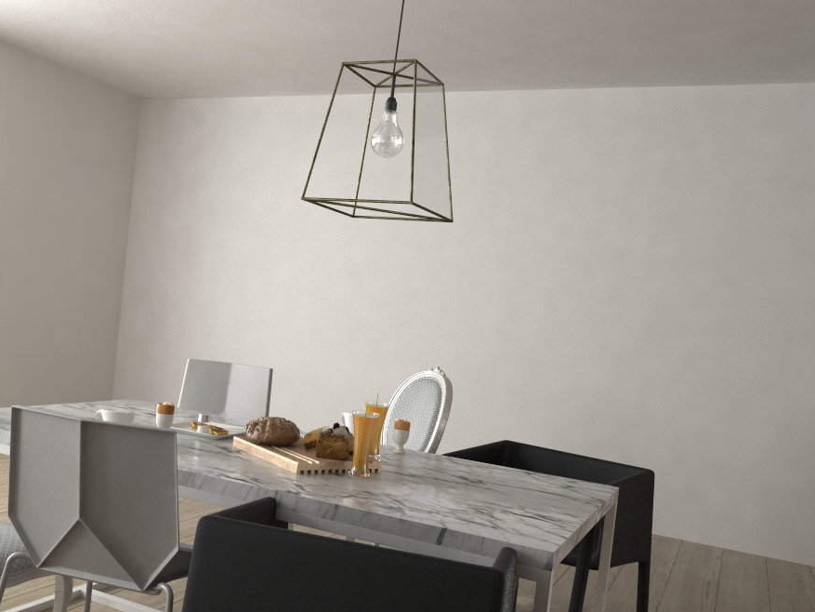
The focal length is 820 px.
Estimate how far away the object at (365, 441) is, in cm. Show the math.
Opposite edges: (365, 412), (361, 477)
True size ≈ 16.3 cm
Size in the image = √((365 − 361)² + (477 − 412)²) = 65 px
Distance from the camera = focal length × true size ÷ size in the image = 820 × 16.3 ÷ 65 = 205.6 cm
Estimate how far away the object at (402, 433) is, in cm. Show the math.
Opposite edges: (402, 419), (399, 452)
True size ≈ 10.1 cm
Size in the image = √((402 − 399)² + (452 − 419)²) = 33 px
Distance from the camera = focal length × true size ÷ size in the image = 820 × 10.1 ÷ 33 = 251.0 cm
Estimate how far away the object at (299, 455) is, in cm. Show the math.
Opposite edges: (233, 438), (351, 464)
True size ≈ 33.1 cm
Size in the image = √((351 − 233)² + (464 − 438)²) = 121 px
Distance from the camera = focal length × true size ÷ size in the image = 820 × 33.1 ÷ 121 = 224.3 cm
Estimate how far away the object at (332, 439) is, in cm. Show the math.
Opposite edges: (316, 443), (353, 443)
True size ≈ 9.7 cm
Size in the image = 353 − 316 = 37 px
Distance from the camera = focal length × true size ÷ size in the image = 820 × 9.7 ÷ 37 = 215.0 cm
